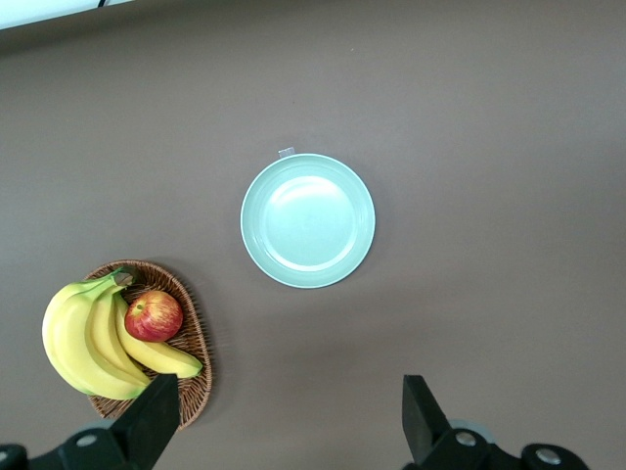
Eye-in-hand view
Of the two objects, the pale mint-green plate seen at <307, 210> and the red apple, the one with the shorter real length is the red apple.
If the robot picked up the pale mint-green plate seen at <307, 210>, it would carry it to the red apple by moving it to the left in the frame.
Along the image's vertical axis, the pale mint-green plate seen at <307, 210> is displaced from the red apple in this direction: up.
